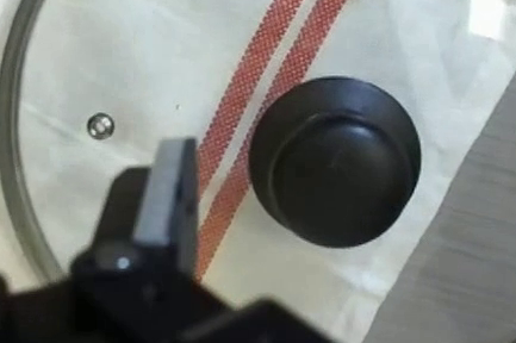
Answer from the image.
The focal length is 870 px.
Not the length, the width: how wide is the dark knob at x=333, y=139? Tell me briefly.
Answer:
2.2 inches wide.
